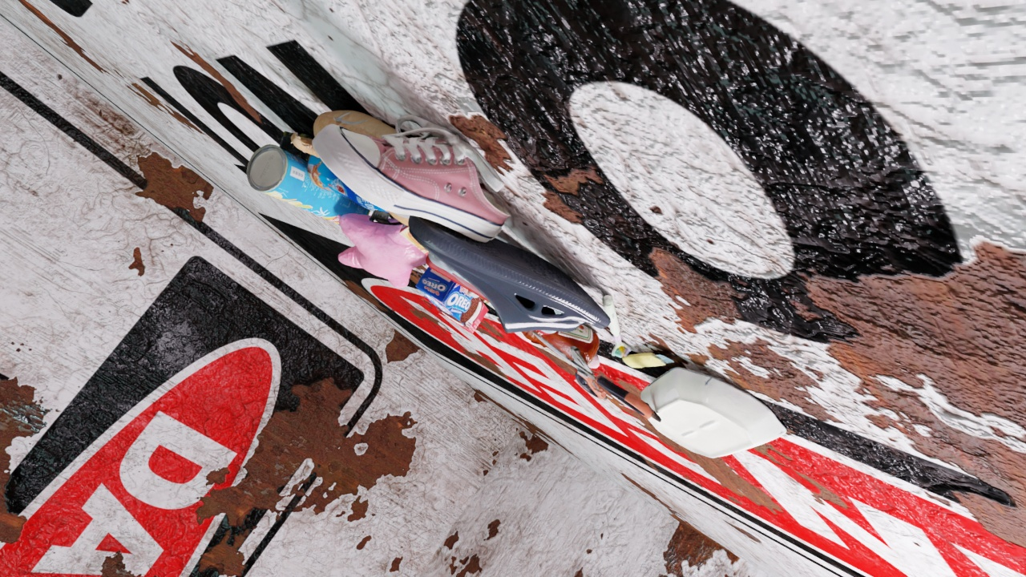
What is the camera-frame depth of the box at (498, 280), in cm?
97.5
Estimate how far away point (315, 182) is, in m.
1.08
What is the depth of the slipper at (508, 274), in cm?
84.9
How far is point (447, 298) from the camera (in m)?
1.18
